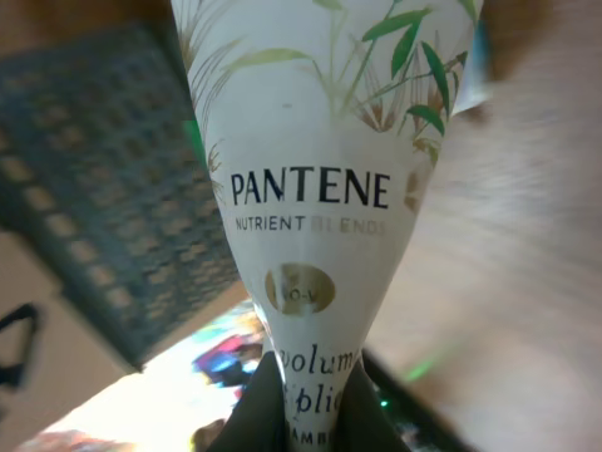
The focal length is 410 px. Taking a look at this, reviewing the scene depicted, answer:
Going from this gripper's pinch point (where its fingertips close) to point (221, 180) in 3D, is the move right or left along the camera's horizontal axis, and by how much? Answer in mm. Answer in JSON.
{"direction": "left", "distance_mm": 17}

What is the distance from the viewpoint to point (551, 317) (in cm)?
20.4

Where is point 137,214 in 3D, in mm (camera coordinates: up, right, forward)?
(14, -196, 491)

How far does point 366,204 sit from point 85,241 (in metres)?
0.475

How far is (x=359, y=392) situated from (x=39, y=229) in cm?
47.3

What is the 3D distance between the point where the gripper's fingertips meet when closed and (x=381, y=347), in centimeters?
45.4

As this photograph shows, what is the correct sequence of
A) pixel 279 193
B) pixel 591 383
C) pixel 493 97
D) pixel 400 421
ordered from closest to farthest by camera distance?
pixel 279 193, pixel 493 97, pixel 591 383, pixel 400 421

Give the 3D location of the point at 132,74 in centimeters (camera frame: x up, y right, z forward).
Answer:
(17.1, -19.1, 46.1)

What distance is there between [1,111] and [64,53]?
0.086 m

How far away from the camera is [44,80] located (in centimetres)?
42.4

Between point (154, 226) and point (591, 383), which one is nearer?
point (591, 383)

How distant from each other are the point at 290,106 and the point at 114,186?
17.96 inches

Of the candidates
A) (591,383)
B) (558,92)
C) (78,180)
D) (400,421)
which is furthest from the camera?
(400,421)

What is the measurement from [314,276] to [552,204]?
0.139 metres

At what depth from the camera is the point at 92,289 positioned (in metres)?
0.484

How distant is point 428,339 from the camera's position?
36.7cm

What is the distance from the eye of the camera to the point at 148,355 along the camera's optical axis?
0.531 meters

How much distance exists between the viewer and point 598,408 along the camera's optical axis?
0.690 feet

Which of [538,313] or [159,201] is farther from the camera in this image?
[159,201]

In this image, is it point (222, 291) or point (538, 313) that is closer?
point (538, 313)

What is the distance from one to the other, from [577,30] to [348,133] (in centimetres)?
10.1

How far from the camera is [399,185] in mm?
73

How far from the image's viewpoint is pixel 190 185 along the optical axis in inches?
20.41

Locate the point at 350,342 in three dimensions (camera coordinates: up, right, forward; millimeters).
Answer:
(-21, 9, 73)

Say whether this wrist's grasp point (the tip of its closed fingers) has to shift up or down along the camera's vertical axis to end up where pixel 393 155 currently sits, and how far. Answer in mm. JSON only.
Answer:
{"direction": "up", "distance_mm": 47}

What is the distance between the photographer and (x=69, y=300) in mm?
484

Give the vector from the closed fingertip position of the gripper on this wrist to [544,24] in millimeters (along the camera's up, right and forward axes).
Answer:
(99, 77, 33)
